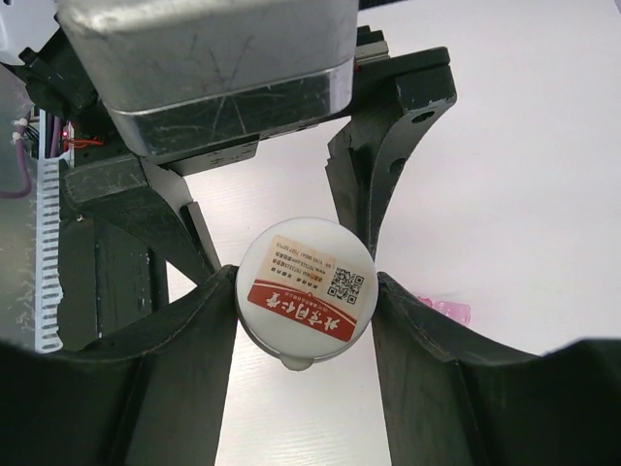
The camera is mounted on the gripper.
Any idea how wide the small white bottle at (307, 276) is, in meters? About 0.040 m
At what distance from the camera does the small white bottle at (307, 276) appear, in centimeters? About 10.6 cm
